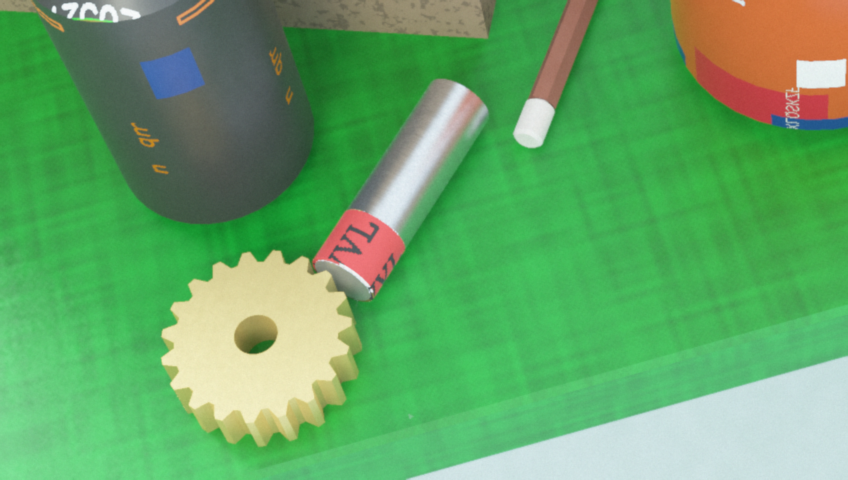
Q: How far is pixel (200, 149) from me, looking through this camera in millimeters?
A: 571 mm.
Q: How far is pixel (78, 24) from me, looking through this camera in millimeters?
A: 523 mm.
Q: How far is pixel (78, 34) from me, looking through this camera in millimeters?
A: 527 mm.
Q: How far is the gear at (275, 373) from me, looking through this camera in millimeters?
A: 563 mm.
Q: How far is the battery at (402, 189) from me, looking through this camera in millimeters?
A: 583 mm.
Q: How far is pixel (359, 468) from me, looking through this camera in millimeters?
A: 575 mm.
